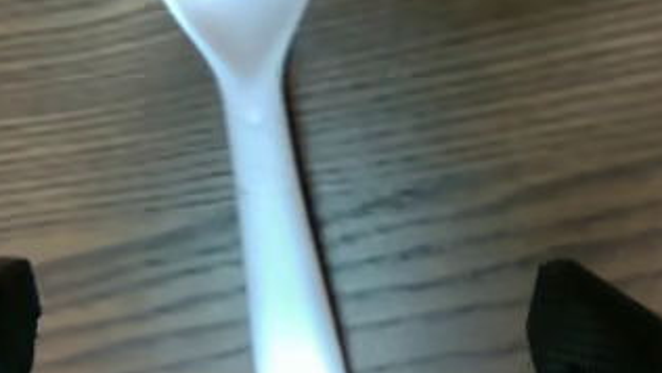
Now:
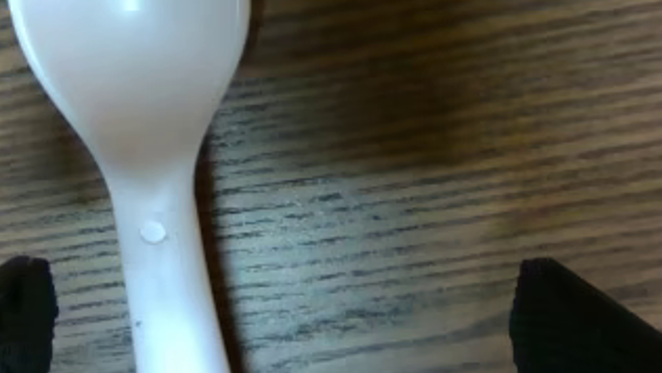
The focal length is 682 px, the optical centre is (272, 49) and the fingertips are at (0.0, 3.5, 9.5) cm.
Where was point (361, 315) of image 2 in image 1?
[411, 194]
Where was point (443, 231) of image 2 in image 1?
[472, 124]
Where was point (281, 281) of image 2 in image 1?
[348, 167]
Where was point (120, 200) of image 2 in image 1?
[228, 97]
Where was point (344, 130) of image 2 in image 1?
[393, 45]
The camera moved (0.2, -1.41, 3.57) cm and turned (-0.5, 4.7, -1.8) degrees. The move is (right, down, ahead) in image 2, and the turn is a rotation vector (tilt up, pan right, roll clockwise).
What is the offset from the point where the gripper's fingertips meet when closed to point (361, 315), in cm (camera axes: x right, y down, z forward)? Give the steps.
Match in image 1: (411, 194)
Lens distortion: small
With the camera's turn undone = (411, 194) rotated by (0.5, -4.7, 1.8) degrees = (349, 189)
Shift in y = 189 - 315 = -126 px
Pixels from centre = 189 - 49 = 140 px
Depth = (focal length * move down - pixels from centre * move ahead) / shift = (682 * (-1.41) - 140 * 3.57) / (-126) = (-961.62 - 499.8) / (-126) = -1461.42 / (-126) = 11.6 cm
Right of the camera = (x - centre x) * depth / focal length = (361 - 272) * 11.6 / 682 = 1.5 cm
Down from the camera = (y - centre y) * depth / focal length = (315 - 49) * 11.6 / 682 = 4.5 cm
Offset = (right, down, depth) - fingertips = (1.5, 4.5, 11.6) - (0.0, 3.5, 9.5) = (1.5, 1.0, 2.1) cm
Would the fingertips close on that exact spot? no
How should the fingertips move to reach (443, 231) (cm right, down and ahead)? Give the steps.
Match in image 1: (472, 124)
Lens distortion: small
With the camera's turn undone = (472, 124) rotated by (0.5, -4.7, 1.8) degrees = (410, 122)
Shift in y = 122 - 231 = -109 px
Pixels from centre = 122 - 49 = 73 px
Depth = (focal length * move down - pixels from centre * move ahead) / shift = (682 * (-1.41) - 73 * 3.57) / (-109) = (-961.62 - 260.61) / (-109) = -1222.23 / (-109) = 11.2 cm
Right of the camera = (x - centre x) * depth / focal length = (443 - 272) * 11.2 / 682 = 2.8 cm
Down from the camera = (y - centre y) * depth / focal length = (231 - 49) * 11.2 / 682 = 3.0 cm
Offset = (right, down, depth) - fingertips = (2.8, 3.0, 11.2) - (0.0, 3.5, 9.5) = (2.8, -0.5, 1.7) cm
Would the fingertips close on that exact spot? no
